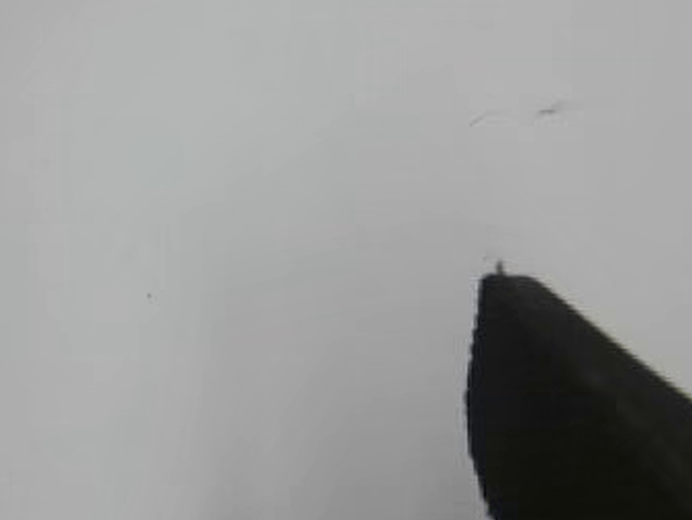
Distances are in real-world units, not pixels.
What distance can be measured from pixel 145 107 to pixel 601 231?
7.16 inches

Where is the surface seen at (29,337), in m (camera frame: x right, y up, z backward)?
(-0.113, -0.028, -0.353)

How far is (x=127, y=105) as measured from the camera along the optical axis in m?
0.401

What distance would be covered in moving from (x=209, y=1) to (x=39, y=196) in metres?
0.118

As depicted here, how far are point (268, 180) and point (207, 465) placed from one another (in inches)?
4.38

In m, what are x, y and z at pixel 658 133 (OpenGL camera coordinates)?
(0.119, 0.049, -0.399)

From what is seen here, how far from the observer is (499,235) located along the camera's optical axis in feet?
1.236

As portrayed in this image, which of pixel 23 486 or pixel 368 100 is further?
pixel 368 100

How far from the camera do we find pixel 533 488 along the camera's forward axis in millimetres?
108

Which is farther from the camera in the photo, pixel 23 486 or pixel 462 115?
pixel 462 115

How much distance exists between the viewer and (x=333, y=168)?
389mm

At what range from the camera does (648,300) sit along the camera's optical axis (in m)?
0.366

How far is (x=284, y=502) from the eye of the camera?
1.086 feet

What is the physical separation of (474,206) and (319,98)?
77 mm

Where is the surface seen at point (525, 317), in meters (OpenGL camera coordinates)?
(0.019, -0.006, -0.109)

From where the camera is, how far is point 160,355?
1.154 feet

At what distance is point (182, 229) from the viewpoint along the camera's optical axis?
375 mm

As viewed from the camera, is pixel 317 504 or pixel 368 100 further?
pixel 368 100

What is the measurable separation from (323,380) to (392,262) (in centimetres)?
5.2

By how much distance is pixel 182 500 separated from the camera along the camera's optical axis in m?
0.330

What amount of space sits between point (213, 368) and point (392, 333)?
0.064 metres
